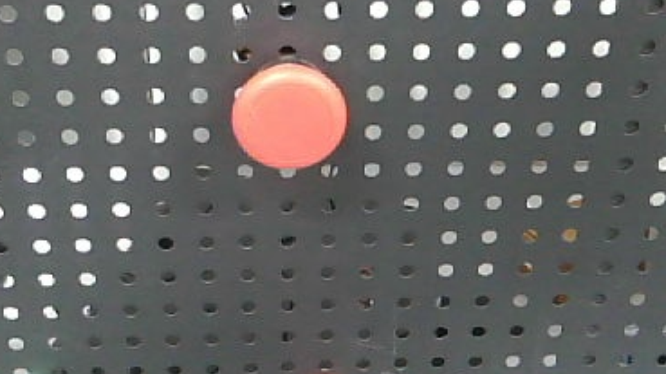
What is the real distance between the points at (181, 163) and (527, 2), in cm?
13.7
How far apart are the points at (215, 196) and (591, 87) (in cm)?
14.4
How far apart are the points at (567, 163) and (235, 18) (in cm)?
13.6
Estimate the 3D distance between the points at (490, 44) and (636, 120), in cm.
6.7
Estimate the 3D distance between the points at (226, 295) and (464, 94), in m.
0.124
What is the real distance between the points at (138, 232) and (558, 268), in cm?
16.8
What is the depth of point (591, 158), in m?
0.335
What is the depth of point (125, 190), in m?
0.334
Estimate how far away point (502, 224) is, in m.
0.345
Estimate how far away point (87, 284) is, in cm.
35.1
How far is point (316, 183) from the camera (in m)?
0.336
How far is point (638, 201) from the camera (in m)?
0.346
